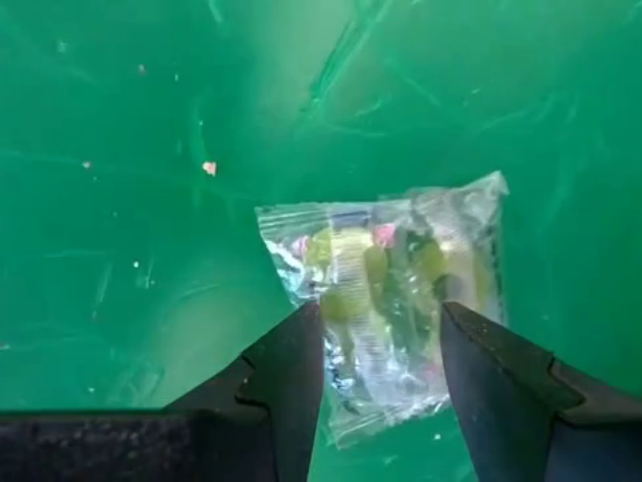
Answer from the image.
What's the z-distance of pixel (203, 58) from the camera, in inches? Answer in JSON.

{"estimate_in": 3.8}

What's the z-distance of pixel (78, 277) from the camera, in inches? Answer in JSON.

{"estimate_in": 4.2}

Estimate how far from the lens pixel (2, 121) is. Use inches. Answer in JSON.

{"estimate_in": 3.6}

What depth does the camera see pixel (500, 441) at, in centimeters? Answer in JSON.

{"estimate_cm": 7.2}

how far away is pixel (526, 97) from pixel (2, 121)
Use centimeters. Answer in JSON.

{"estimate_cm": 12.5}

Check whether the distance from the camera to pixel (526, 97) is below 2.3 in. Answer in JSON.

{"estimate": false}

